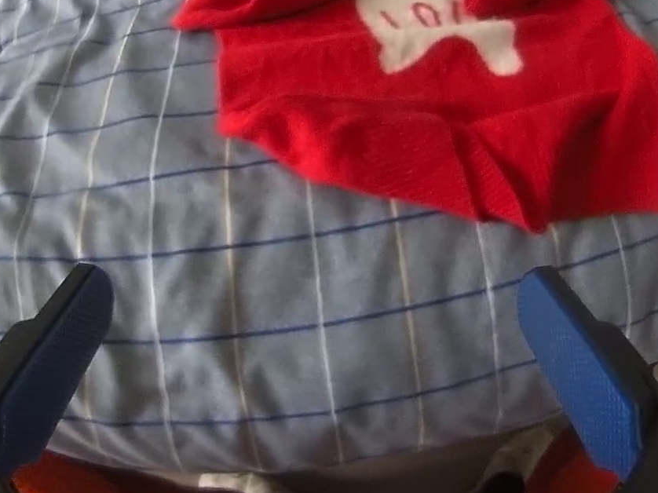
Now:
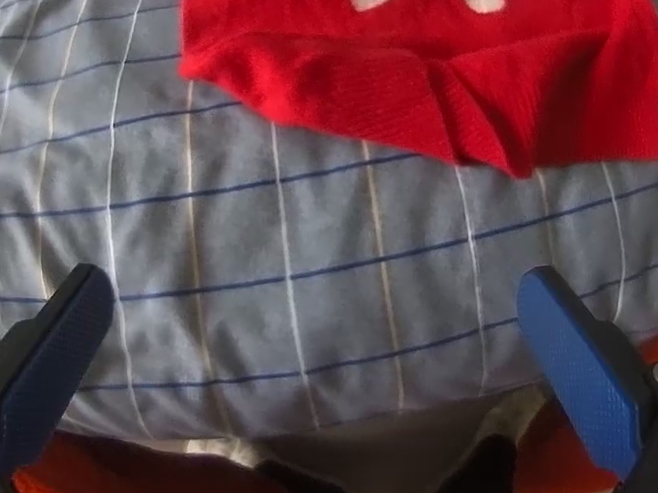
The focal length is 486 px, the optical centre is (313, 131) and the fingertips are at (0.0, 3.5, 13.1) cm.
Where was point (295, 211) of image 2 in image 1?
[328, 263]
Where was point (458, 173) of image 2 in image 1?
[478, 229]
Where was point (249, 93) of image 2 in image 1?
[286, 153]
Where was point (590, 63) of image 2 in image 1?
[601, 121]
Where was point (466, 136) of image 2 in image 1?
[487, 194]
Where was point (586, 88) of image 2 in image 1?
[598, 146]
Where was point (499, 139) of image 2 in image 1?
[517, 197]
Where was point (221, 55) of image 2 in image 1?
[261, 116]
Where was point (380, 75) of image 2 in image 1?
[409, 138]
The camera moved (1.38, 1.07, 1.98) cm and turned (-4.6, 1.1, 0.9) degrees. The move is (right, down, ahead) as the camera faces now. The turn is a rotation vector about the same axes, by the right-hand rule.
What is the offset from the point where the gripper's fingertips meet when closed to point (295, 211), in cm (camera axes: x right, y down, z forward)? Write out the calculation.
In image 1: (328, 263)
Lens distortion: small
Without the rotation = (328, 263) rotated by (4.6, -1.1, -0.9) degrees = (320, 222)
Parallax in x = 320 − 295 = 25 px
Pixels from centre = 320 − 313 = 7 px
Depth = (focal length × move right − pixels from centre × move ahead) ÷ parallax = (486 × 1.38 − 7 × 1.98) ÷ 25 = (670.68 − 13.86) ÷ 25 = 656.82 ÷ 25 = 26.3 cm
Right of the camera = (x − centre x) × depth ÷ focal length = (295 − 313) × 26.3 ÷ 486 = -1.0 cm
Down from the camera = (y − centre y) × depth ÷ focal length = (211 − 131) × 26.3 ÷ 486 = 4.3 cm
Offset = (right, down, depth) − fingertips = (-1.0, 4.3, 26.3) − (0.0, 3.5, 13.1) = (-1.0, 0.8, 13.2) cm
Between the fingers? no
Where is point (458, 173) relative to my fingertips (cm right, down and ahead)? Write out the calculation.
In image 1: (478, 229)
Lens distortion: too large to triangulate
Depth ≈ 25.6 cm
Right of the camera ≈ 7.9 cm
Down from the camera ≈ 2.3 cm
Offset = (right, down, depth) − fingertips = (7.9, 2.3, 25.6) − (0.0, 3.5, 13.1) = (7.9, -1.2, 12.5) cm
Between the fingers? no
